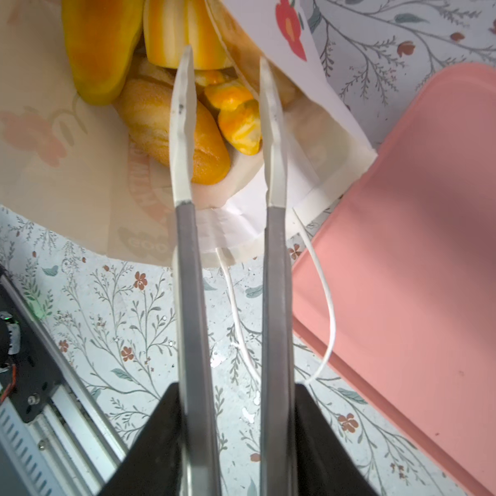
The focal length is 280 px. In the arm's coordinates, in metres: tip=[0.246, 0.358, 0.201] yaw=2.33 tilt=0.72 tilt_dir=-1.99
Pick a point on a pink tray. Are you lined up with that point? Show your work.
Pink tray: at (488, 258)
Going straight down, the gripper lands at: (235, 399)
Error right in the picture ≈ 0.156 m
Error up in the picture ≈ 0.060 m
Picture right, in the arm's axes = (cos(yaw), sin(yaw)) = (cos(2.33), sin(2.33)) = (-0.688, 0.725)
Picture up, in the arm's axes = (-sin(yaw), cos(yaw)) = (-0.725, -0.688)
Move = error right * picture right + error up * picture up = 0.156 * (-0.688, 0.725) + 0.060 * (-0.725, -0.688) = (-0.151, 0.072) m
New position = tip + move = (0.246, 0.358) + (-0.151, 0.072) = (0.095, 0.430) m
Length of the move = sqrt((-0.151)^2 + 0.072^2) = 0.167 m
Lined up (within 0.02 m)? 0.167 >= 0.02, so no
